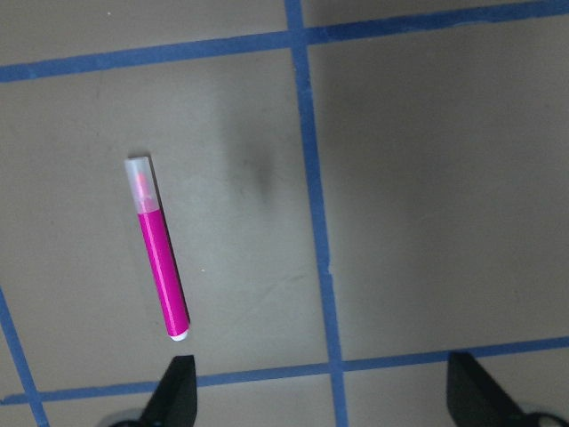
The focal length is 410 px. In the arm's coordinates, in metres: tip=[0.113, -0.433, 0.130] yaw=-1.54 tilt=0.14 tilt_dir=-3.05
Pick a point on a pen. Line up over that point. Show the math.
Pen: pixel (140, 178)
Spot straight below the gripper: (303, 249)
Offset right in the picture ≈ -0.106 m
Offset up in the picture ≈ 0.054 m
Picture right, in the arm's axes = (cos(yaw), sin(yaw)) = (cos(-1.54), sin(-1.54)) = (0.031, -1.000)
Picture up, in the arm's axes = (-sin(yaw), cos(yaw)) = (1.000, 0.031)
Move = offset right × picture right + offset up × picture up = -0.106 × (0.031, -1.000) + 0.054 × (1.000, 0.031) = (0.051, 0.108) m
Goal = tip + move = (0.113, -0.433) + (0.051, 0.108) = (0.164, -0.325) m
Length of the move = √(0.051² + 0.108²) = 0.119 m
Lined up to begin with (within 0.02 m)? 0.119 ≥ 0.02, so no
